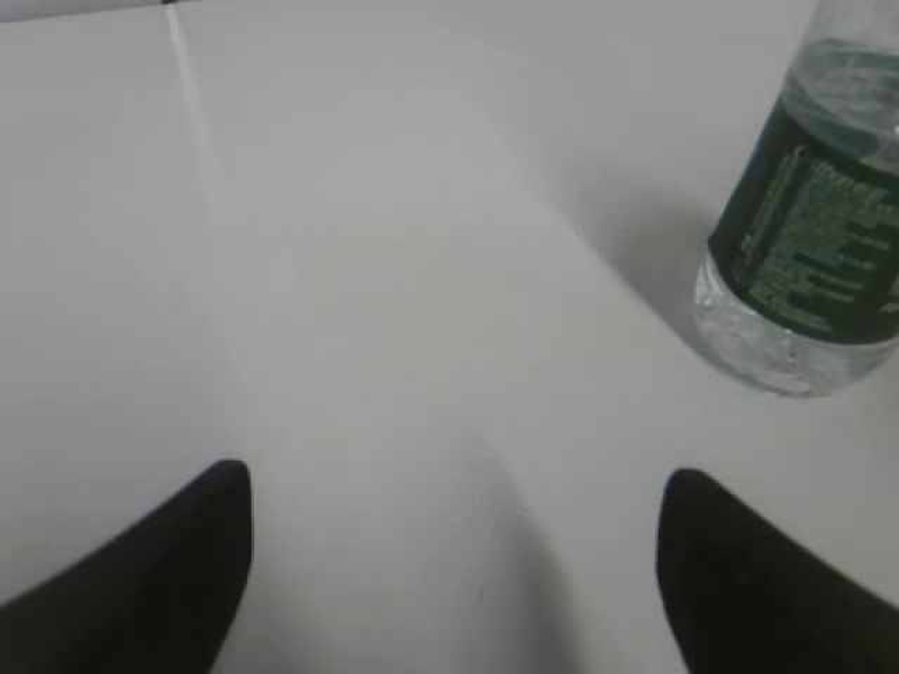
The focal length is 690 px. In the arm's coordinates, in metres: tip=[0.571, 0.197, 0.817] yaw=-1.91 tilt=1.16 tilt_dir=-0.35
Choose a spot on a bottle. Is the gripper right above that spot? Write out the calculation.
Bottle: pixel (815, 239)
Going straight down, the gripper lands at: (450, 614)
Error right in the image ≈ 0.088 m
Error up in the image ≈ 0.075 m
Image right, in the arm's axes = (cos(yaw), sin(yaw)) = (cos(-1.91), sin(-1.91)) = (-0.333, -0.943)
Image up, in the arm's axes = (-sin(yaw), cos(yaw)) = (0.943, -0.333)
Move = error right × image right + error up × image up = 0.088 × (-0.333, -0.943) + 0.075 × (0.943, -0.333) = (0.041, -0.108) m
New position = tip + move = (0.571, 0.197) + (0.041, -0.108) = (0.612, 0.089) m
Length of the move = √(0.041² + (-0.108)²) = 0.116 m
Lined up (within 0.02 m)? 0.116 ≥ 0.02, so no
